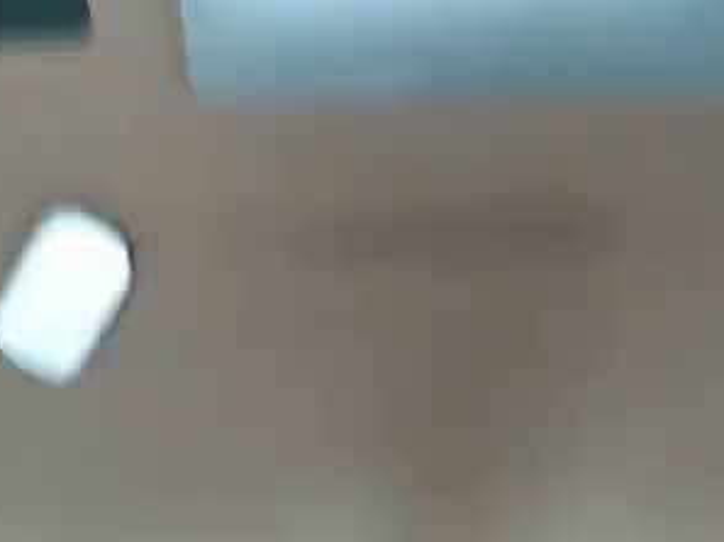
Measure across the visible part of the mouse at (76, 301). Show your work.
True span ≈ 6.7 cm
Opposite edges: (13, 266), (113, 321)
Apparent span = √((113 − 13)² + (321 − 266)²) = 114 px
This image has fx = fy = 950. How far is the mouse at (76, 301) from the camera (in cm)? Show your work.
Depth = focal length × true span ÷ apparent span = 950 × 6.7 ÷ 114 = 55.8 cm
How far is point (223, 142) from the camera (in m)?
0.540
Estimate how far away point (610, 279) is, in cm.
56.9
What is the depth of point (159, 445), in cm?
63.2
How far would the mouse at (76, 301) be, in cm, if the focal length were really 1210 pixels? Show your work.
Depth = focal length × true span ÷ apparent span = 1210 × 6.7 ÷ 114 = 71.1 cm
